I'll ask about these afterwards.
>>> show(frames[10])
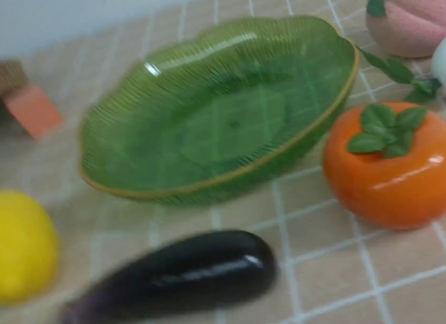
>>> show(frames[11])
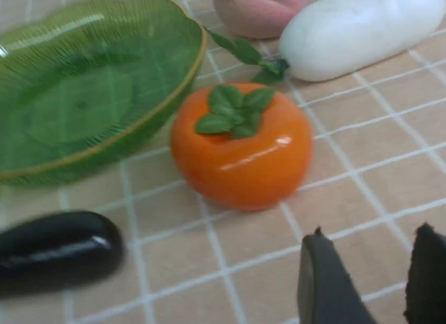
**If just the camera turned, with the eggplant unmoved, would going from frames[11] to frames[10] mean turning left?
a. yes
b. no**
a

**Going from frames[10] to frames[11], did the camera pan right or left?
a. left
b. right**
b

